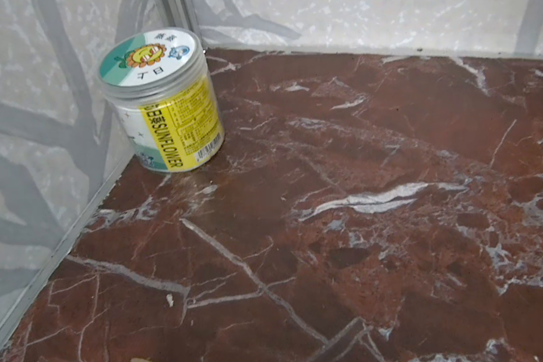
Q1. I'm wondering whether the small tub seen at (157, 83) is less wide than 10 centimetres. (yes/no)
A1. Yes

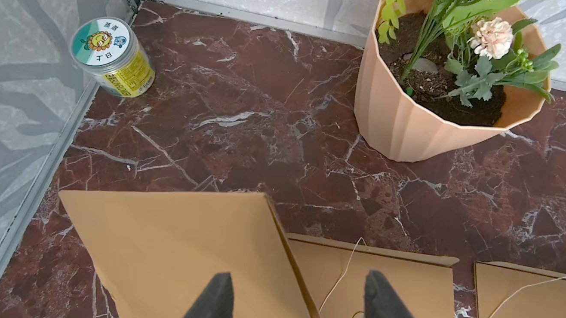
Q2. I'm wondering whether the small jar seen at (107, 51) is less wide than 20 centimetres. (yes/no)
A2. Yes

